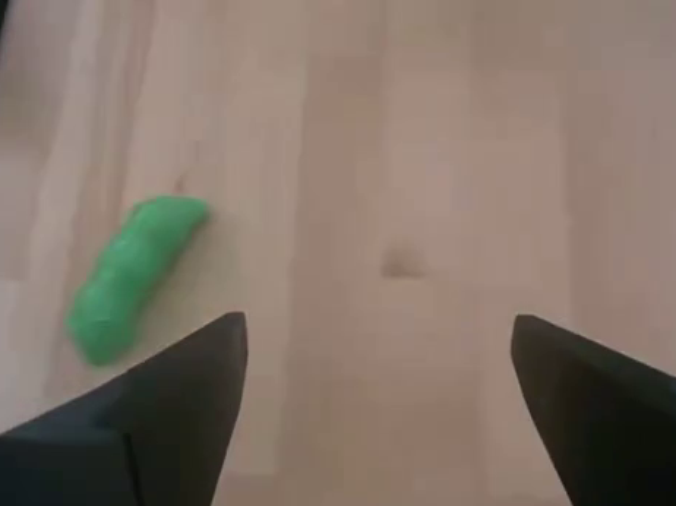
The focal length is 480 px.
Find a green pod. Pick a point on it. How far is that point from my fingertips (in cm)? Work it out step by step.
Where the fingertips would meet: pixel (388, 339), depth ≈ 10.9 cm
Green pod: pixel (141, 253), depth ≈ 21.9 cm
Ahead = object depth - fingertip depth = 21.9 - 10.9 = 11.0 cm
Right of the fingertips ≈ -10.4 cm
Down from the fingertips ≈ -2.1 cm
Straight-line distance = √(ahead² + right² + down²) = √(11.0² + (-10.4)² + (-2.1)²) = 15.3 cm
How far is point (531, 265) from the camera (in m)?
0.239
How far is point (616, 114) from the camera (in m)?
0.260
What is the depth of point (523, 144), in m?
0.257
